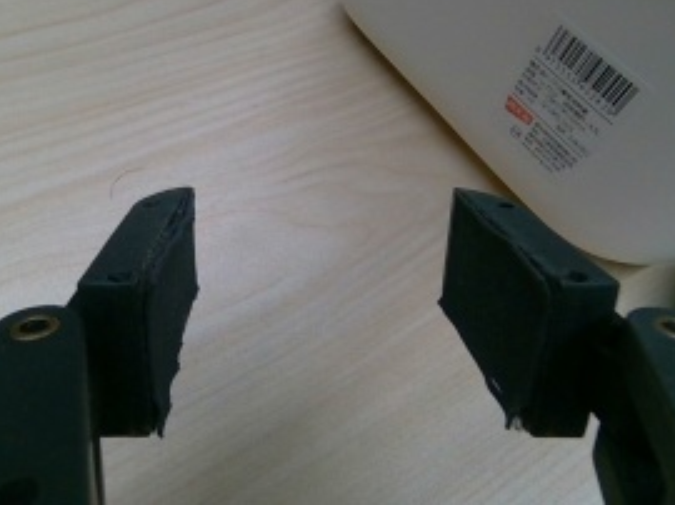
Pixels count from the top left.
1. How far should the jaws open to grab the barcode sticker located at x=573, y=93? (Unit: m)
0.027 metres, roughly.
